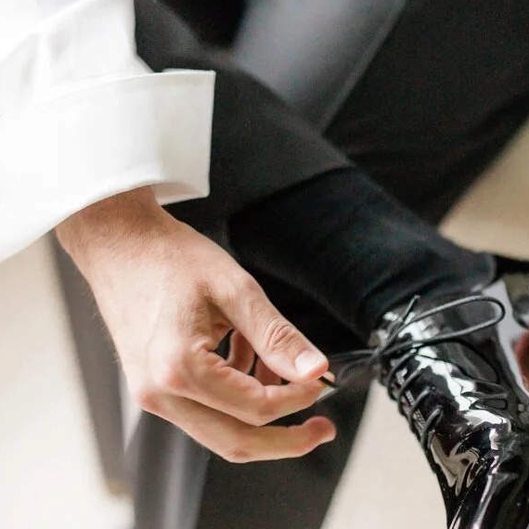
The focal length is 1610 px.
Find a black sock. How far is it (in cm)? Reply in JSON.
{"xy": [352, 247], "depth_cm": 101.0}
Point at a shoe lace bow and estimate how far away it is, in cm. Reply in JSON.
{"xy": [410, 347], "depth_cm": 99.8}
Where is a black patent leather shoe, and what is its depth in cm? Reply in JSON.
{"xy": [490, 431], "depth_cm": 95.7}
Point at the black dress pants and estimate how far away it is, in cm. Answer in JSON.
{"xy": [375, 72], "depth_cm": 108.8}
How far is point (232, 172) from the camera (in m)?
1.010
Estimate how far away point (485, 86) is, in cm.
113.6
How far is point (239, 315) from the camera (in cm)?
93.2
